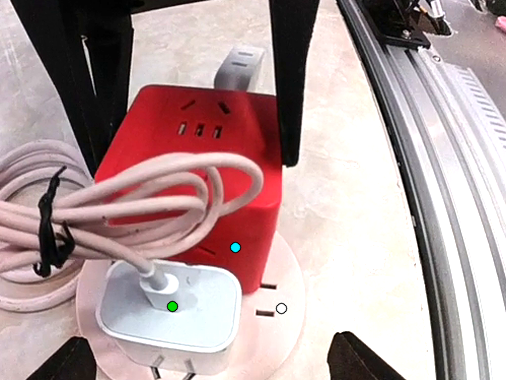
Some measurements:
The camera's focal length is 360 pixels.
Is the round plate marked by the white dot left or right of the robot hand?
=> right
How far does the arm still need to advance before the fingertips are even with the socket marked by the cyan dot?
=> ~3.2 cm
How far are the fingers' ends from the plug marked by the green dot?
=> ~1.8 cm
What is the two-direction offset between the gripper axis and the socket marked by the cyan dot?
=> right by 0.9 cm, up by 1.5 cm
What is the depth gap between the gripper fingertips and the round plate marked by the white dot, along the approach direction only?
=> ~4.2 cm
